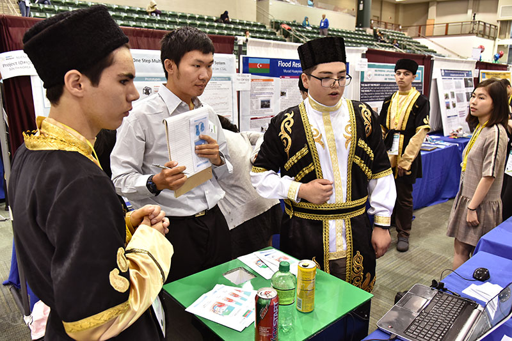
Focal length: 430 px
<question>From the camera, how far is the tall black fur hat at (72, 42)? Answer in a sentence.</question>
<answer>From the viewpoint of this photo, the tall black fur hat at (72, 42) is 91 centimetres away.</answer>
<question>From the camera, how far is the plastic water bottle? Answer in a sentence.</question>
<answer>From the viewpoint of this photo, the plastic water bottle is 126 centimetres away.</answer>
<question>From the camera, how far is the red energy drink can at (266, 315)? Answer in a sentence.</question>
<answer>From the viewpoint of this photo, the red energy drink can at (266, 315) is 111 centimetres away.</answer>
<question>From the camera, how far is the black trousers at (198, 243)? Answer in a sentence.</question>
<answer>From the viewpoint of this photo, the black trousers at (198, 243) are 172 centimetres away.</answer>
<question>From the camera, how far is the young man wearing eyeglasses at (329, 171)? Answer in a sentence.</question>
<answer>From the viewpoint of this photo, the young man wearing eyeglasses at (329, 171) is 168 centimetres away.</answer>
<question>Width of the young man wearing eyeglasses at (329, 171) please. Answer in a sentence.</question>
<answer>Side to side, the width of the young man wearing eyeglasses at (329, 171) is about 53 centimetres.</answer>
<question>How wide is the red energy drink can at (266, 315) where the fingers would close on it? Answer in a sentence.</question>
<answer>To fit around the red energy drink can at (266, 315), the fingers should spread 6 centimetres.</answer>
